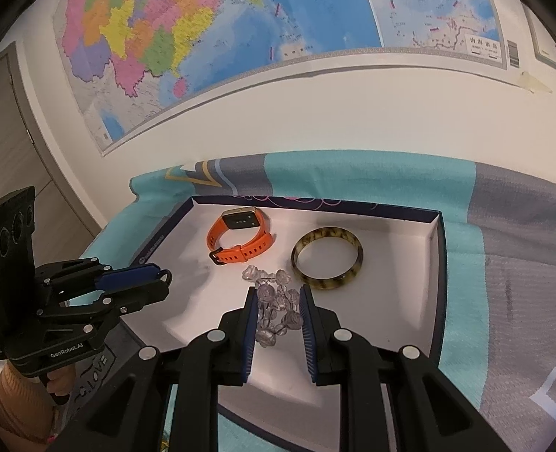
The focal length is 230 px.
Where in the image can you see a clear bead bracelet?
(276, 307)

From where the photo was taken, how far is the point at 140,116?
352mm

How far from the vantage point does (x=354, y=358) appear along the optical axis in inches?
2.45

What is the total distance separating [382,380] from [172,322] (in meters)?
0.191

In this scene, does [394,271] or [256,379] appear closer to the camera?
[256,379]

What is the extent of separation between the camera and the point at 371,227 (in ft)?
0.632

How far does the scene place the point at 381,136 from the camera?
211 millimetres

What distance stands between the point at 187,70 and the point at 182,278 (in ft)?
0.919

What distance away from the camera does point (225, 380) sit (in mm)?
63

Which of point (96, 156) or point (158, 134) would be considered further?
point (96, 156)

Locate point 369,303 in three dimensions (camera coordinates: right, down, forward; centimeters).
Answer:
(6.7, 5.6, 14.9)

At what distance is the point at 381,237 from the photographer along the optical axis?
18.6 centimetres

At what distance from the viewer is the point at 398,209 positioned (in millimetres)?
170

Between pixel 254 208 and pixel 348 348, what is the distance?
186mm

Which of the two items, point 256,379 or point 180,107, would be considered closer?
point 256,379

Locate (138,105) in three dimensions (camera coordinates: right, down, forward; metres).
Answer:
(-0.267, -0.236, 0.331)

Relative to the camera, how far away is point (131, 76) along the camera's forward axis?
28.3 cm

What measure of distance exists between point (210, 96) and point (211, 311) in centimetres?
27.1

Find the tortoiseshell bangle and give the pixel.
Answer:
(328, 257)
